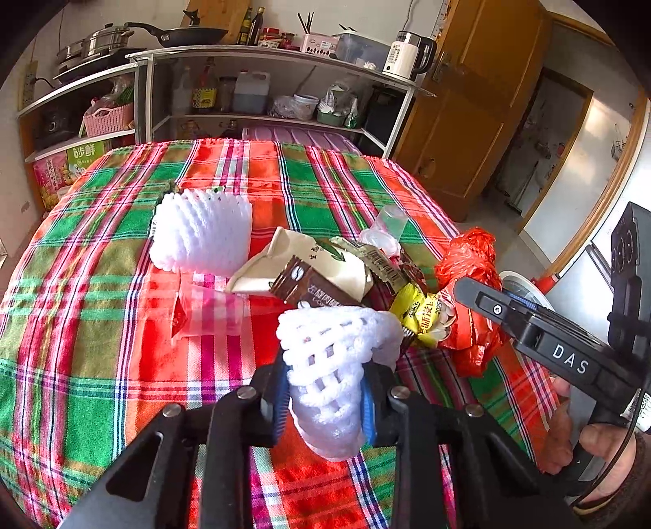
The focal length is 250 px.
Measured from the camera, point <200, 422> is 6.5 cm away.
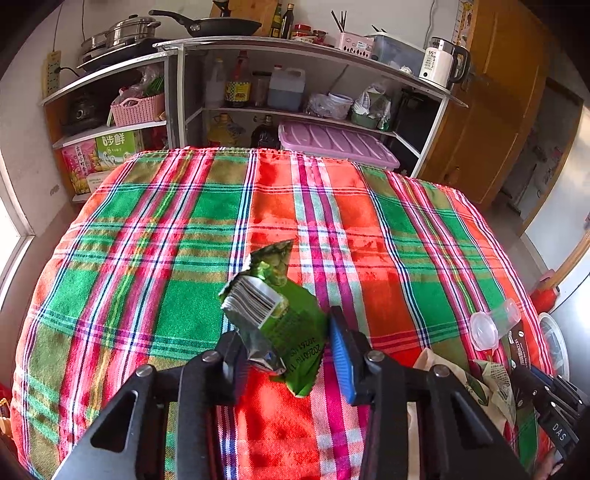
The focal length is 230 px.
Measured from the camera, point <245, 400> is 9.9 cm away.
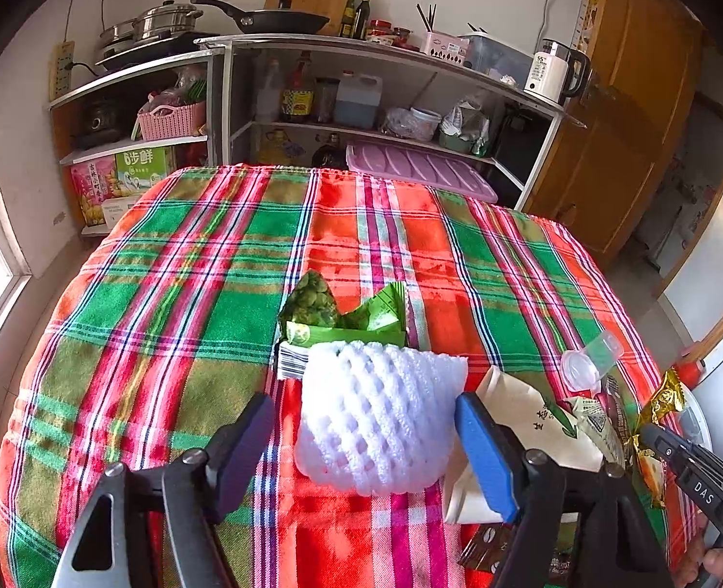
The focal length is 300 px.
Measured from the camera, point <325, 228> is 24.5 cm away.
